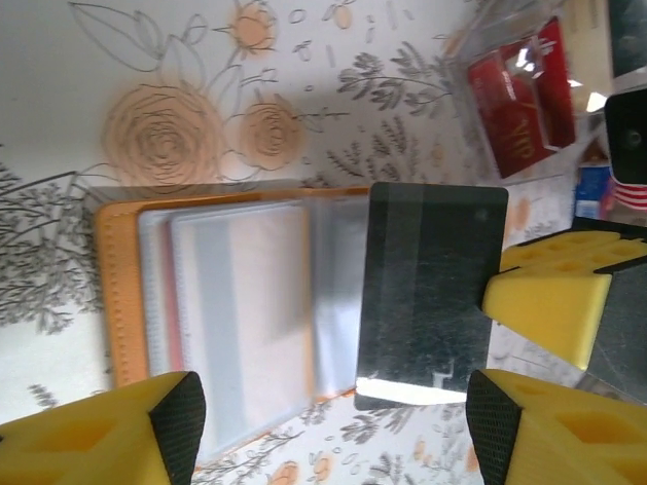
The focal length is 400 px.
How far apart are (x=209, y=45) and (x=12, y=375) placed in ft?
0.389

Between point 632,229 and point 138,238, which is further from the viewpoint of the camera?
point 632,229

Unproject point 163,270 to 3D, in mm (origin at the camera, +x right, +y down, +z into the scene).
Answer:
(-51, 9, 129)

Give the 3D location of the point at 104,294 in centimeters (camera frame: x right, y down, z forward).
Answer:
(-6.8, 1.6, 12.4)

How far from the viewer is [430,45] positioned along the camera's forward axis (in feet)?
0.719

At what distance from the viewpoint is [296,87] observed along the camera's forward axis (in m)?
0.164

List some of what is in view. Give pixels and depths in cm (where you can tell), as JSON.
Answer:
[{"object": "dark credit card", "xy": [432, 293], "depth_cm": 14.7}, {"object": "table", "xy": [201, 57], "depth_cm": 13.6}, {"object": "open card holder", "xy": [129, 293], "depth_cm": 12.6}, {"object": "clear case", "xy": [463, 87]}]

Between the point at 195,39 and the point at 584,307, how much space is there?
0.158m

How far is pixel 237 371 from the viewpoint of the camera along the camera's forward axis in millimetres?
152

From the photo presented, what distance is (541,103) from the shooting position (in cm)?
24.6

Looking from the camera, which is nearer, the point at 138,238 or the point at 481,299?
the point at 138,238

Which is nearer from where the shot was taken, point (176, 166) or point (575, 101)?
point (176, 166)

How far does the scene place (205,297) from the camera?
13.8 cm

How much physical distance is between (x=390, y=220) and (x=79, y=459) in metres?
0.108

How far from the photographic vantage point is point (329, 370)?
187 mm

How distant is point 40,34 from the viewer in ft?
0.349

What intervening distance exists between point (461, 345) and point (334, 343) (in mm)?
58

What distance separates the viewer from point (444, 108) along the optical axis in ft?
0.779
